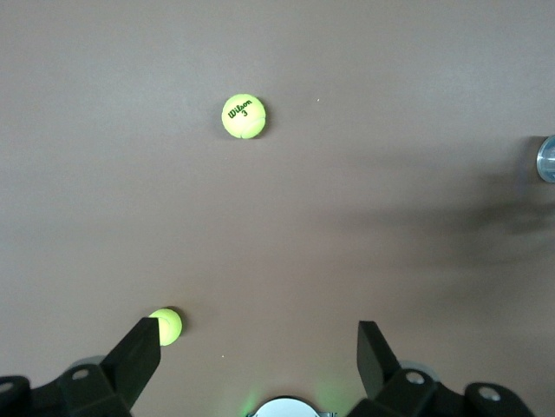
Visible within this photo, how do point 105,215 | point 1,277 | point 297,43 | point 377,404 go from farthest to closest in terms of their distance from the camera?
1. point 1,277
2. point 105,215
3. point 297,43
4. point 377,404

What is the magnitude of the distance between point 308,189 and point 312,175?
0.084ft

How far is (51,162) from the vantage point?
1.974 ft

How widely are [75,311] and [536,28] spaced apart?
95.8 centimetres

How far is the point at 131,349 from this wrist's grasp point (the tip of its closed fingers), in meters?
0.062

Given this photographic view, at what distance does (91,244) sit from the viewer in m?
0.640

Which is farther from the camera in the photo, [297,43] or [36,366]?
[36,366]

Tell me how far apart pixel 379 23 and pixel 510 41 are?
0.675ft

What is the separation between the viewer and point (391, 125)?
56.0 cm

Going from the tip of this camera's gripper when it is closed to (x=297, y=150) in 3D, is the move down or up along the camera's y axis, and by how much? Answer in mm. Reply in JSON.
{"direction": "up", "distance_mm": 168}

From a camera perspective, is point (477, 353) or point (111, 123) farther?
point (477, 353)

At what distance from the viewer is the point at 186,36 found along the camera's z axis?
21.22 inches

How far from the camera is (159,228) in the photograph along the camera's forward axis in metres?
0.625

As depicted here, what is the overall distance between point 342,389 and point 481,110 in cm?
59.3

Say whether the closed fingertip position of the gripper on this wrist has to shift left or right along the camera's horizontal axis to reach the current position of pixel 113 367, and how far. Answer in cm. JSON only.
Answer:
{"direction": "left", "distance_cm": 4.7}

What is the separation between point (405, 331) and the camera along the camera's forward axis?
65.7 centimetres

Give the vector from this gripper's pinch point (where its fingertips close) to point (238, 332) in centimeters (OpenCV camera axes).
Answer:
(-7.3, 17.9, 51.1)

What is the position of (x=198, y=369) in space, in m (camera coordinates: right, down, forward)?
(-0.172, 0.330, 0.702)

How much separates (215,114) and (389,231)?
369mm

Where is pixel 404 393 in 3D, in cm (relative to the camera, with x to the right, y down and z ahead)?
(3.7, 5.4, 9.9)

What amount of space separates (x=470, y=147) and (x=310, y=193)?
0.281 meters

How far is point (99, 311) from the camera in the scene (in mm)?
677

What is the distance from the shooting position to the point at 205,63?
1.799ft

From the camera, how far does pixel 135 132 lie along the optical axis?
0.582 meters

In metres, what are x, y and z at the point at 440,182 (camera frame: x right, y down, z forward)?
(0.279, -0.052, 0.580)

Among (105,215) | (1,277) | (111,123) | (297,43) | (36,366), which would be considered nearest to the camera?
(297,43)

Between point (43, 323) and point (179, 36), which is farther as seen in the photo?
point (43, 323)
